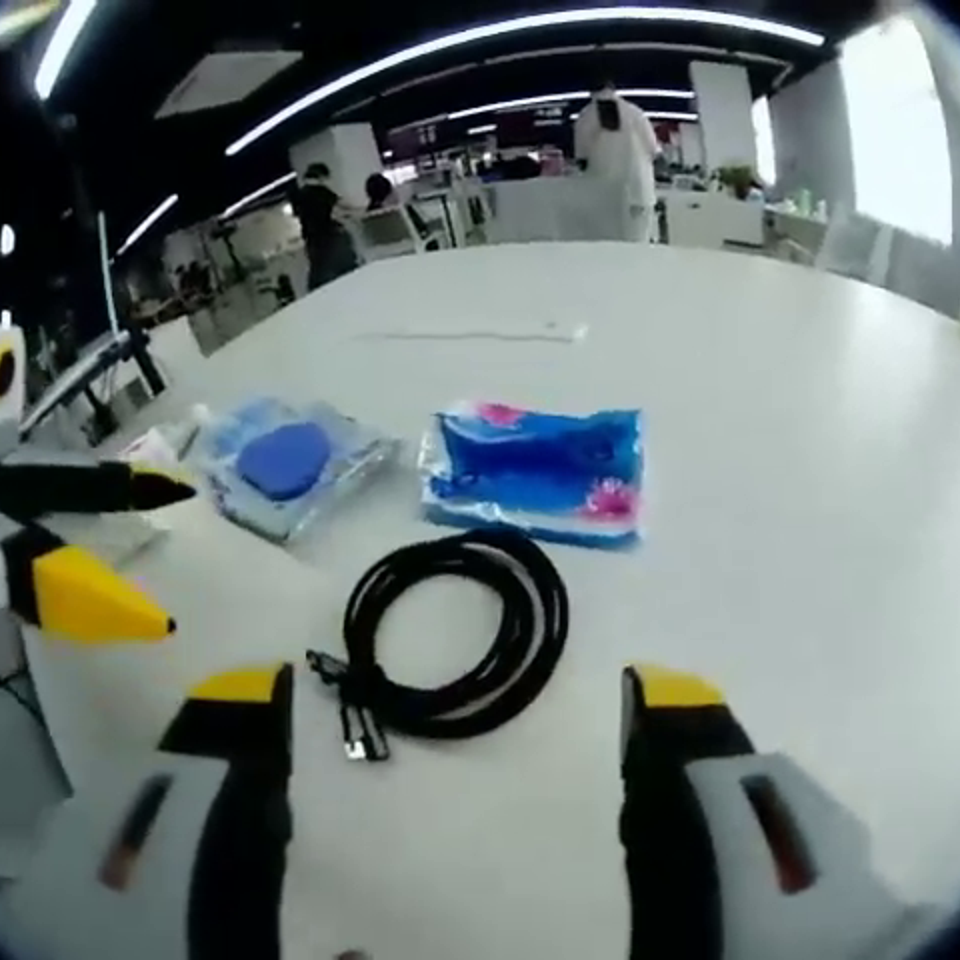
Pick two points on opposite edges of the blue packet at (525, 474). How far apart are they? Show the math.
Actual size ≈ 13.5 cm
Edge pixels: (420, 470), (642, 480)
Size in the image = sqrt((642 - 420)^2 + (480 - 470)^2) = 222 px
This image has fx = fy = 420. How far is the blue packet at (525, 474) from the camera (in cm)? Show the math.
Distance = focal length * actual size / size in the image = 420 * 13.5 / 222 = 25.5 cm
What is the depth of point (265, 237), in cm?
425.6
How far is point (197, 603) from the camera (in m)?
0.24
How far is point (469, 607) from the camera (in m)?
0.20
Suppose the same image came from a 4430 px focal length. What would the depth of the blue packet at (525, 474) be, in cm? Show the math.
Distance = focal length * actual size / size in the image = 4430 * 13.5 / 222 = 269.4 cm
